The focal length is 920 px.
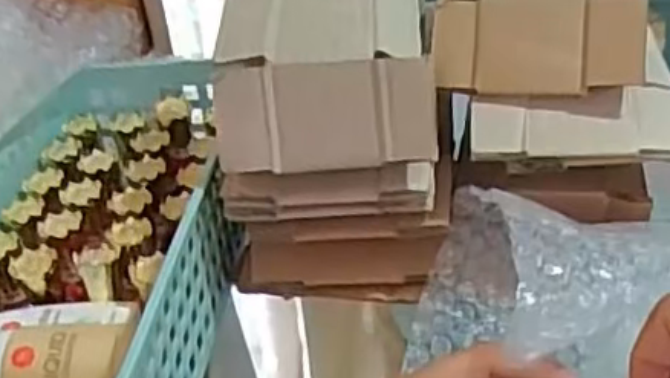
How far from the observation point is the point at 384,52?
42.3 centimetres

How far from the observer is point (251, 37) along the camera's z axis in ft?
1.460

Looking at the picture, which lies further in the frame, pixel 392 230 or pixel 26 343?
pixel 392 230

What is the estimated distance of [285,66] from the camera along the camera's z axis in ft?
1.393

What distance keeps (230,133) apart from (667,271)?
0.659 feet

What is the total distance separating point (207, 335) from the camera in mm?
452

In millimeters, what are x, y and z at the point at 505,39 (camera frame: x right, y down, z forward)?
(82, -71, 447)

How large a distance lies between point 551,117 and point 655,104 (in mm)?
49

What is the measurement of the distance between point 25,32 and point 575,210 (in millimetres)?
370

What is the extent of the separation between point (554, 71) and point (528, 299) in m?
0.159

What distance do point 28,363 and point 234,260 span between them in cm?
13.8

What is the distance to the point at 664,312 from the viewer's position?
0.971 feet

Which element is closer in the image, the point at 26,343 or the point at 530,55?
the point at 26,343

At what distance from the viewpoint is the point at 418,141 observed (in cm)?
42.7

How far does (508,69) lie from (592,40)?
0.041 m

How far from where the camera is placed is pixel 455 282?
1.471ft

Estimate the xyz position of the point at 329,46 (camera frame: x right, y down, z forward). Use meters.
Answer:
(-0.002, -0.064, 0.430)

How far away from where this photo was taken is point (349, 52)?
425 millimetres

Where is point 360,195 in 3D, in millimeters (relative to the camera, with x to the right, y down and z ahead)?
(12, 3, 436)

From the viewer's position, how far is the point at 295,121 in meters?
0.428
